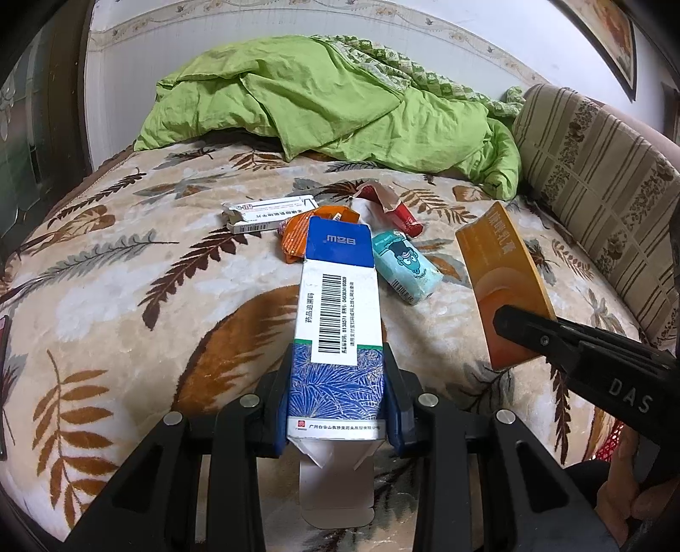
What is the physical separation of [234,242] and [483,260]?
0.237m

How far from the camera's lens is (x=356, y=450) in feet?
0.264

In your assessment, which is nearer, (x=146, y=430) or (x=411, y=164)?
(x=146, y=430)

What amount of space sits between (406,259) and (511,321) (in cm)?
13.4

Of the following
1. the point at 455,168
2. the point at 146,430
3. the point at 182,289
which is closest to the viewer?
the point at 146,430

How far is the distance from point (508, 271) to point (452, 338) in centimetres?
9.5

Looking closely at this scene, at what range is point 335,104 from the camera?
47.4 cm

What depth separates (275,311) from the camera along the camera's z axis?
0.665 feet

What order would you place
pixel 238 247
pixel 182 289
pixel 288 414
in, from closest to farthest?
pixel 288 414 → pixel 182 289 → pixel 238 247

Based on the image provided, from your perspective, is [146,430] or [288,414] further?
[146,430]

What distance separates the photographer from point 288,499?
0.336 feet

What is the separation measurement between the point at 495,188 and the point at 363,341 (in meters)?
0.676

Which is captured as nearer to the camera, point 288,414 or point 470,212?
point 288,414

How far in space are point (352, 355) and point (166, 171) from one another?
1.698ft

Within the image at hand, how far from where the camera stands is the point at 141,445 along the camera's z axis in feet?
0.160

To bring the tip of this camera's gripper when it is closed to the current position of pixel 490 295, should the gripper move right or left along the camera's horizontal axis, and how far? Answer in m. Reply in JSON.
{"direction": "right", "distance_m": 0.094}

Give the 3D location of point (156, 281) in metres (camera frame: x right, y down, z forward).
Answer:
(-0.170, -0.002, 0.201)

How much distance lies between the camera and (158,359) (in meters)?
0.147

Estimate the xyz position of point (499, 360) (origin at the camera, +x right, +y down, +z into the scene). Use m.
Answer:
(0.098, 0.047, 0.133)

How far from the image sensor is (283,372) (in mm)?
89

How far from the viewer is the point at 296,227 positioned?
0.801 feet

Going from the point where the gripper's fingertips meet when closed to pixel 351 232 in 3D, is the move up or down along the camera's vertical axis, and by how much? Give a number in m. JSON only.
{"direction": "up", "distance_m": 0.061}

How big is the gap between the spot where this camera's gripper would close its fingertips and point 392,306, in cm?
11.3

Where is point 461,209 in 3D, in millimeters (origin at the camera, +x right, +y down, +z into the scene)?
(229, -138, 436)

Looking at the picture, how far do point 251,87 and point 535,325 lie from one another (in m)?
0.614

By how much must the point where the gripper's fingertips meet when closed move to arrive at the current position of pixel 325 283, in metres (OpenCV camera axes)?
(-0.005, -0.035, -0.017)

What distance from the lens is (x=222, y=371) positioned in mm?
153
